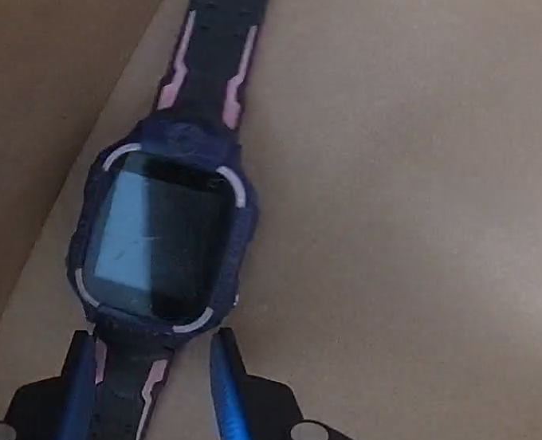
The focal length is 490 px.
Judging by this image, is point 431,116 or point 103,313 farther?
point 431,116

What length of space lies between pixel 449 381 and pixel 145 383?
0.109m

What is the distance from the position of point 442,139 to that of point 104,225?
4.63 inches

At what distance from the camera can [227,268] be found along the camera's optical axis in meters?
0.130

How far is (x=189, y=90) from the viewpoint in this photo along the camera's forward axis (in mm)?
143

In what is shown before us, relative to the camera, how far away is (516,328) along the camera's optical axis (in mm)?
170

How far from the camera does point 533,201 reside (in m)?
0.171

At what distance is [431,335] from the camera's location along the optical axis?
166 mm

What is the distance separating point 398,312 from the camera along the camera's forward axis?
0.541 feet

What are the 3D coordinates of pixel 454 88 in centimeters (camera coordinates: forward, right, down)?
(16.8, 6.9, -4.7)

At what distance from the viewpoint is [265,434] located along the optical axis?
0.299 feet

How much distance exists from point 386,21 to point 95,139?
0.110 metres

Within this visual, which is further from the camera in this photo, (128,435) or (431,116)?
(431,116)

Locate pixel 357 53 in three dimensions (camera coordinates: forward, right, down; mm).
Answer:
(164, 32, -57)

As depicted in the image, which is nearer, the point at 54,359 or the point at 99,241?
the point at 99,241

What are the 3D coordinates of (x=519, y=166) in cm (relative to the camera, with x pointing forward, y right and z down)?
(17.0, 9.6, -2.0)

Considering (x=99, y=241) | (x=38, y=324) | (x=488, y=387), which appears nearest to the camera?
(x=99, y=241)

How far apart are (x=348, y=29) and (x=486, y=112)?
5.9cm

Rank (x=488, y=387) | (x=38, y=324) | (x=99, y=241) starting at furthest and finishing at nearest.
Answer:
(x=488, y=387) > (x=38, y=324) > (x=99, y=241)

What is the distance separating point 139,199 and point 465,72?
0.126m

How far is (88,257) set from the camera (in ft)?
0.408

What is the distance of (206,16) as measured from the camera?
0.144m

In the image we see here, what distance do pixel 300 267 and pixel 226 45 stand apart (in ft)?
0.244
